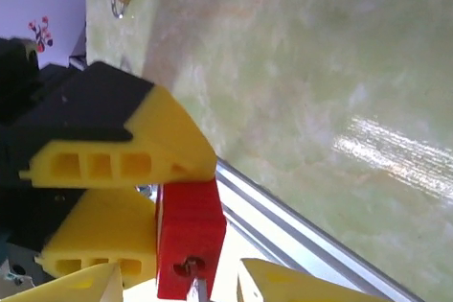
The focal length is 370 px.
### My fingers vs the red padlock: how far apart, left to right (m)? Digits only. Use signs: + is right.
+0.004

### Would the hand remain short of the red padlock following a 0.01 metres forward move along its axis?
yes

